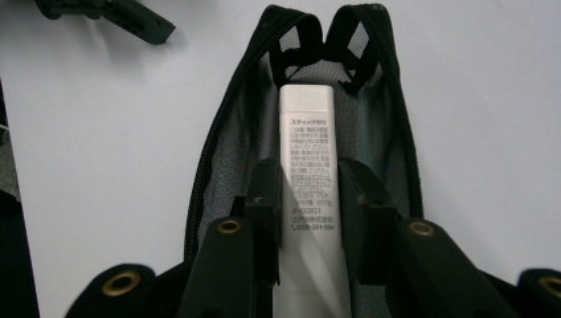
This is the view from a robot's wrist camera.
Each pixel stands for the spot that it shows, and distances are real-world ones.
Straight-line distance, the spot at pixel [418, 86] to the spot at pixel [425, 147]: 4.5cm.
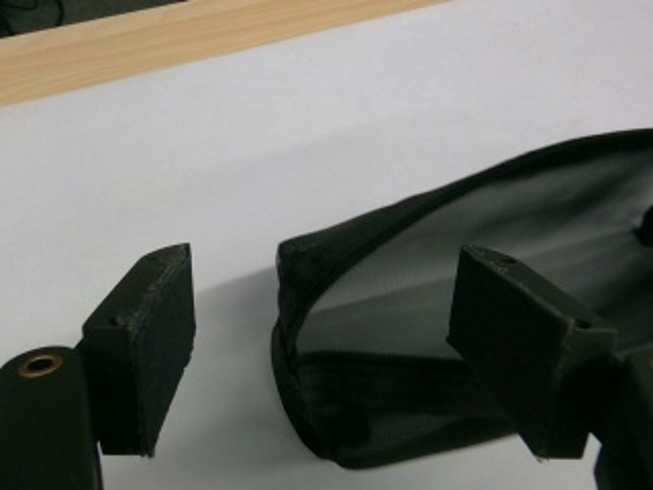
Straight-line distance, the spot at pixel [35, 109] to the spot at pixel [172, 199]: 10.3cm.
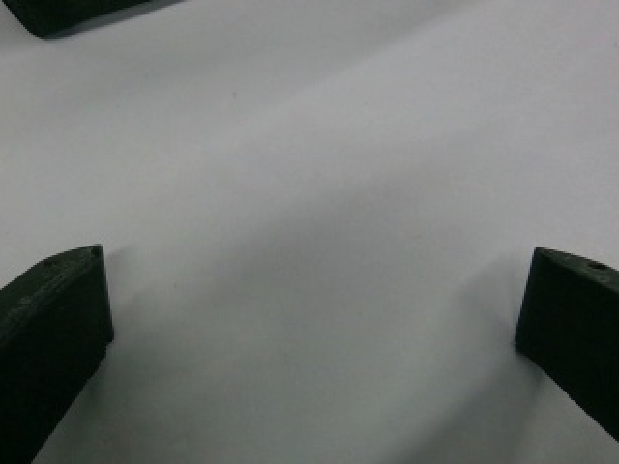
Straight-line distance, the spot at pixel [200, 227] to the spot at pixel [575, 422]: 9.6cm.
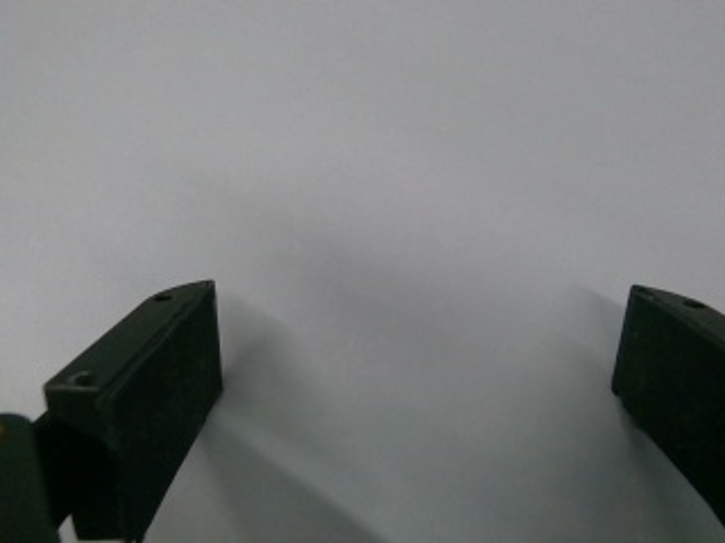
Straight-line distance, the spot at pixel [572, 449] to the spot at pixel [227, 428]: 6.6cm.
